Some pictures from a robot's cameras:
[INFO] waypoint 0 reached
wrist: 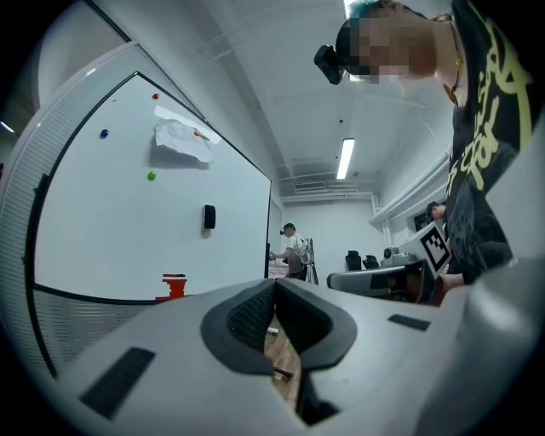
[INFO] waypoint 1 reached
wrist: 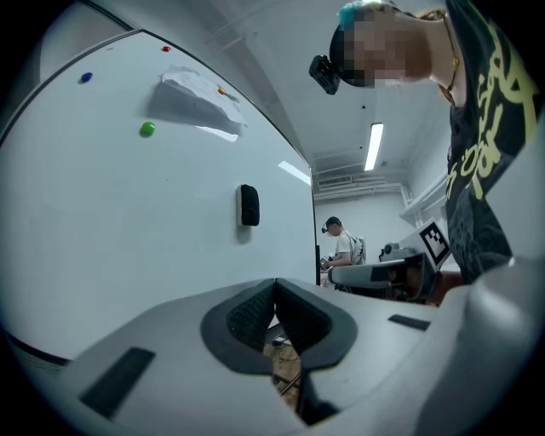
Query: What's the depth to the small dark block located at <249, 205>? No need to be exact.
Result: 31 centimeters.
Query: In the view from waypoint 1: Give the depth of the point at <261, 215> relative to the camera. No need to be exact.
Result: 40 centimeters.
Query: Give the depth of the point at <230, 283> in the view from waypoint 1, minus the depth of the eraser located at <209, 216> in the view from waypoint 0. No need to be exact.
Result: -26 centimeters.
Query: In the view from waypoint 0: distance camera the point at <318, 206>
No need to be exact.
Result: 442 centimeters.
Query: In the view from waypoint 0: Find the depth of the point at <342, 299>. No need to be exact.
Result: 7 centimeters.
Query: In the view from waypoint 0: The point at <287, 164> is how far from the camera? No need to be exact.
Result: 375 centimeters.
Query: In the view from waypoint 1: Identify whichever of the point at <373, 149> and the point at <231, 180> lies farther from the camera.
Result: The point at <373, 149>.
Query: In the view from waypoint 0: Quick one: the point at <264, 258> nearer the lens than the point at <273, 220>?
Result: Yes.
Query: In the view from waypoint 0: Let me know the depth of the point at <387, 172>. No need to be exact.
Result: 320 centimeters.
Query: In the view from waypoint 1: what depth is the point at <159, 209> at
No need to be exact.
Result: 19 centimeters.
